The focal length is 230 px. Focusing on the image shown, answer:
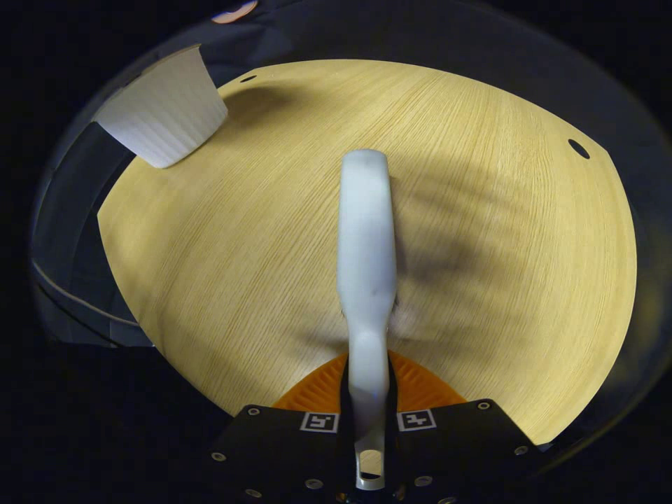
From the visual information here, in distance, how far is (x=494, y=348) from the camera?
0.427 feet

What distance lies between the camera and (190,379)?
172 millimetres

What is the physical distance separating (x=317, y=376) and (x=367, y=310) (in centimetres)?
5.0

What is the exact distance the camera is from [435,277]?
0.512 feet

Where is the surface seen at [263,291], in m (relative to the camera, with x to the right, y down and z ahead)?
(-0.062, 0.037, 0.180)

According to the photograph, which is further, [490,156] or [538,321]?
[490,156]

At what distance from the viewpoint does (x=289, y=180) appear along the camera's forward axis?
0.677ft

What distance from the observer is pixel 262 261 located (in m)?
0.187

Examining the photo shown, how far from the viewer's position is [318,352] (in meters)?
0.158

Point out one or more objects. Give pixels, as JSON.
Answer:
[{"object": "broom", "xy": [367, 246]}]

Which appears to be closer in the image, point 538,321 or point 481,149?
point 538,321

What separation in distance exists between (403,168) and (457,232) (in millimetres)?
83

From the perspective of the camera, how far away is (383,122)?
21.2 cm

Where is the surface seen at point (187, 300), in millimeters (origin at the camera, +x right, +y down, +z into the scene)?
(-161, 56, 196)

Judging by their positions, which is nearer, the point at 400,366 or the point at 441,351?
the point at 400,366

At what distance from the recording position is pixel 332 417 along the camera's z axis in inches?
2.45

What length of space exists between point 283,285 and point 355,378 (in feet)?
0.357

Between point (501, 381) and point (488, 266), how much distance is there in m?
0.117
